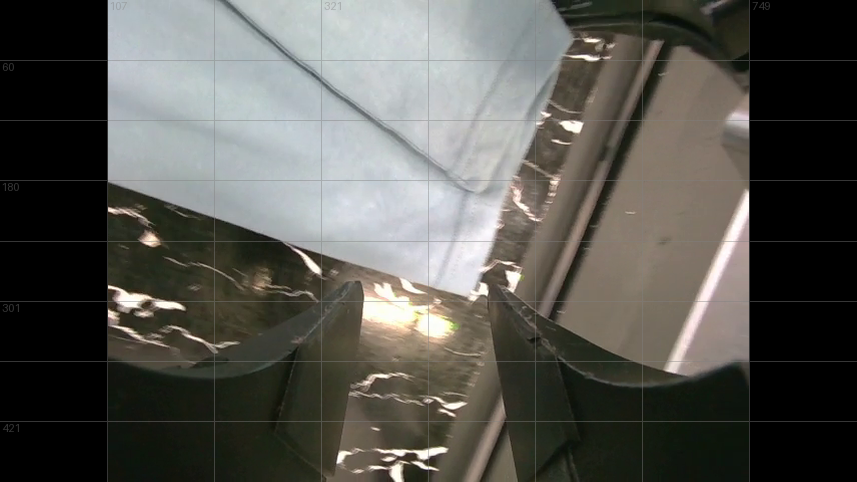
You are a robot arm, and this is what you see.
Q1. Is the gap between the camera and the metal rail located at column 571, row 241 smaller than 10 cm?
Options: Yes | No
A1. No

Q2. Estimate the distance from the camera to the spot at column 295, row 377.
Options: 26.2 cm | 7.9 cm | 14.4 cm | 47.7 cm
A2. 7.9 cm

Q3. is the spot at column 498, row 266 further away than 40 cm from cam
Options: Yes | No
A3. No

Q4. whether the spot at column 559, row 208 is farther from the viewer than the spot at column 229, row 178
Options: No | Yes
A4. Yes

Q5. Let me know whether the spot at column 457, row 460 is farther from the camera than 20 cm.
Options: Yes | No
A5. Yes

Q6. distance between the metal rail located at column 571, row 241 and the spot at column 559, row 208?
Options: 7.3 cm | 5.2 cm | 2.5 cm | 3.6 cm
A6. 2.5 cm

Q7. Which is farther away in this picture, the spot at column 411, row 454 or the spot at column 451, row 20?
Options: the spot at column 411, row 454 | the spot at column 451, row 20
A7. the spot at column 411, row 454

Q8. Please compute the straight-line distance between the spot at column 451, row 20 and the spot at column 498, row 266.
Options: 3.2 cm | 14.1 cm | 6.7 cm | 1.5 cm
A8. 14.1 cm

